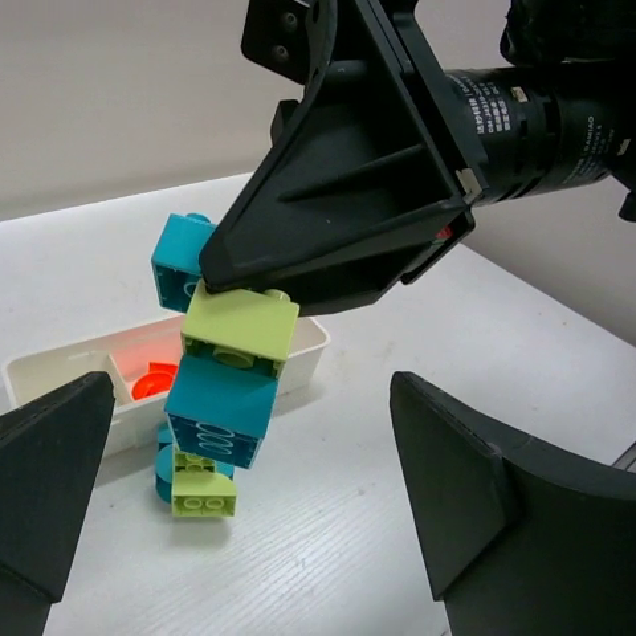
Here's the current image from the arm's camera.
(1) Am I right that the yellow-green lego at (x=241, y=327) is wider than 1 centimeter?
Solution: yes
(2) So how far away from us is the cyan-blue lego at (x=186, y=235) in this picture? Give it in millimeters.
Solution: 162 millimeters
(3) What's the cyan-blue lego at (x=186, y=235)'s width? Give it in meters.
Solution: 0.014 meters
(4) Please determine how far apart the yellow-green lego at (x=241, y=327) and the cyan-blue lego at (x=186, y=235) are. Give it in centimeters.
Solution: 3.5 centimeters
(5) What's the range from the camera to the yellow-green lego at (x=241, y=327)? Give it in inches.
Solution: 6.0 inches
